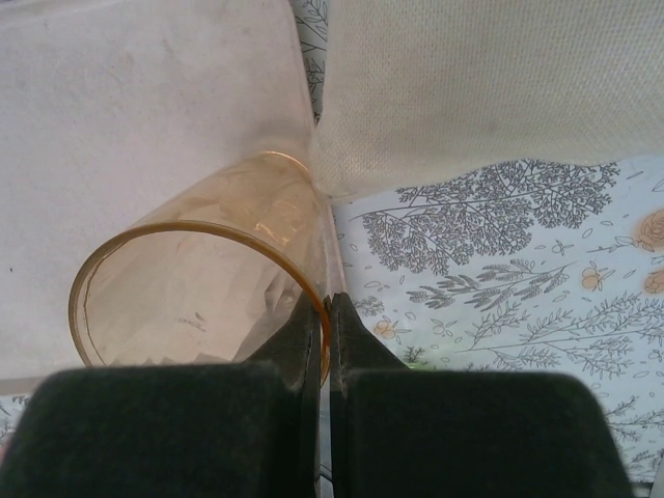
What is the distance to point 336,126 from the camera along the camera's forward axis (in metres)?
0.176

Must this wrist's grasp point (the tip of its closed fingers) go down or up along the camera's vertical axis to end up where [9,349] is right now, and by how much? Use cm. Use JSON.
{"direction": "down", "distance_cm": 6.7}

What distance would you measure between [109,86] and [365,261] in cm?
19.2

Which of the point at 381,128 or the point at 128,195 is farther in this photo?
the point at 128,195

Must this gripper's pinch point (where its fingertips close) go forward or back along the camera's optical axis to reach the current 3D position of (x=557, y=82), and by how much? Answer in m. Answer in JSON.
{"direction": "back", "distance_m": 0.025}

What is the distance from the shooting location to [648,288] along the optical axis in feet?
0.898

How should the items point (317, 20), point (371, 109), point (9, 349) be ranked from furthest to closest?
point (9, 349)
point (317, 20)
point (371, 109)

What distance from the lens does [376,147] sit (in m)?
0.168

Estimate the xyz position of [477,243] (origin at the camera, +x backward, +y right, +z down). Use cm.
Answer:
(-26.9, 9.5, -0.3)

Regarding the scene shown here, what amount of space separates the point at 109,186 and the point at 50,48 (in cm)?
8.3

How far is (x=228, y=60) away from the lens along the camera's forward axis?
0.748 ft

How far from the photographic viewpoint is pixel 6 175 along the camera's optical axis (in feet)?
0.888

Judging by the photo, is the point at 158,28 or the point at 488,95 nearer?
the point at 488,95

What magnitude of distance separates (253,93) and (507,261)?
0.194m

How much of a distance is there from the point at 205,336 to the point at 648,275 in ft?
0.926

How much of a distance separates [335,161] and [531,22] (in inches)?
3.63

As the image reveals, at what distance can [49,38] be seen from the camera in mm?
230

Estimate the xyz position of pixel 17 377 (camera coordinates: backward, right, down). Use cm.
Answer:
(-35.6, -27.9, 11.4)

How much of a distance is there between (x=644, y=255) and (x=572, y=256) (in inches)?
1.80

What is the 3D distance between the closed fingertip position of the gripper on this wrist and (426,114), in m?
0.076

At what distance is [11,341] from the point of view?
33.8cm

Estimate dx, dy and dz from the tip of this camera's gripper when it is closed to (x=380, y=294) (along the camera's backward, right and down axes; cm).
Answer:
(-14.3, 3.5, 1.4)

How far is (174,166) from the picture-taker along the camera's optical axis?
0.258 metres

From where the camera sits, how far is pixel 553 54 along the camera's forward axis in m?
0.119

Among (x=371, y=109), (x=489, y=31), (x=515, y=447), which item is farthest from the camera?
(x=371, y=109)

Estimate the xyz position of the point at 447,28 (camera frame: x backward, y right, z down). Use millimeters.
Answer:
(-125, 35, -68)

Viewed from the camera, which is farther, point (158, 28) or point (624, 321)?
point (624, 321)
